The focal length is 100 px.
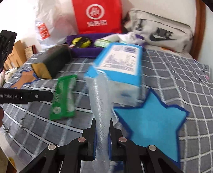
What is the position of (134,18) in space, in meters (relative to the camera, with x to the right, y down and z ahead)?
(0.133, -0.325, 0.362)

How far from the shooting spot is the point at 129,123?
0.14 metres

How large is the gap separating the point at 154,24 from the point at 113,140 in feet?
1.54

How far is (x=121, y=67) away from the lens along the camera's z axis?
0.518 feet

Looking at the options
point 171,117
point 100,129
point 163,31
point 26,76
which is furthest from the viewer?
point 163,31

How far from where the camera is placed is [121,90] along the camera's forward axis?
14.8 centimetres

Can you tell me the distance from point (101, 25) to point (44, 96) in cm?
42.3

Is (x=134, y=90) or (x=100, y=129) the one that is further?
(x=134, y=90)

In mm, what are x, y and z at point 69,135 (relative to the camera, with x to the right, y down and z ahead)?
(-60, 80, 134)

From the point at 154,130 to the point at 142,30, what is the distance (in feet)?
1.36

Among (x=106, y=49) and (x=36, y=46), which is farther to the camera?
(x=36, y=46)

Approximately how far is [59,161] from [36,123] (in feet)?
0.47

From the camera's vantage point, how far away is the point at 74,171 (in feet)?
0.12

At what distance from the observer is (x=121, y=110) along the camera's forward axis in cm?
16.1

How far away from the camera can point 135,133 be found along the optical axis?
13.0 cm

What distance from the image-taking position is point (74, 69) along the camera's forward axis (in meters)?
0.27

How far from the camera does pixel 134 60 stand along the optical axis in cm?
17.5
